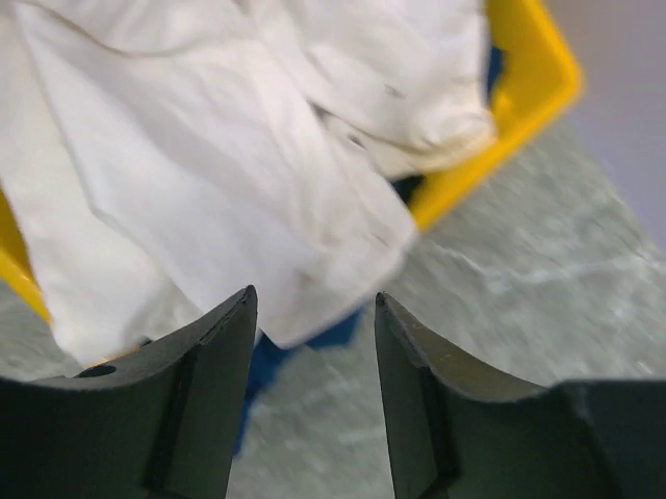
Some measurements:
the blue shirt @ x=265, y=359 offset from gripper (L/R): Left 1.3 in.
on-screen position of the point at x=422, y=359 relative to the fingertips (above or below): Below.
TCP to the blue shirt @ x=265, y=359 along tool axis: 0.8 in.
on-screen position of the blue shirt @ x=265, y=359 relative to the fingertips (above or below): Below.
